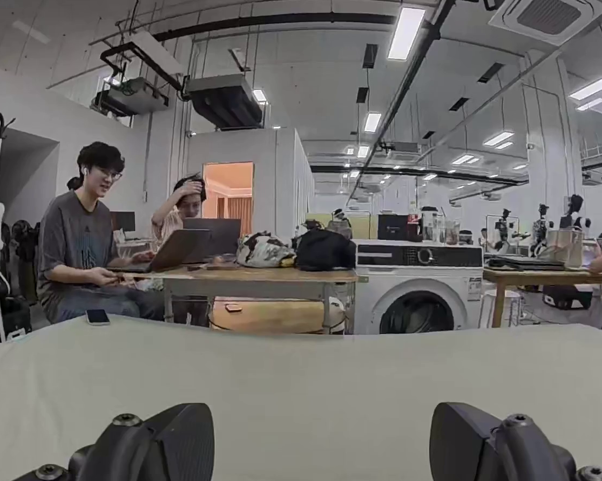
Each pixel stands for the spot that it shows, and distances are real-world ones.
From the point at (436,63), how far is the point at (223,454)? Round it. Spell it out. Eight hundred twelve centimetres.
From the point at (392,362), how far is the point at (527,273)? Round it. Spell it out. Ninety-four centimetres.
From the point at (396,296), how far is the point at (316,116)? Round it. Spell it out. Seven hundred eighty-two centimetres.
Farther one, the point at (316,116) or the point at (527,273)? The point at (316,116).
Check: the point at (392,362) nearer than 30 centimetres to camera? (Y/N) N.
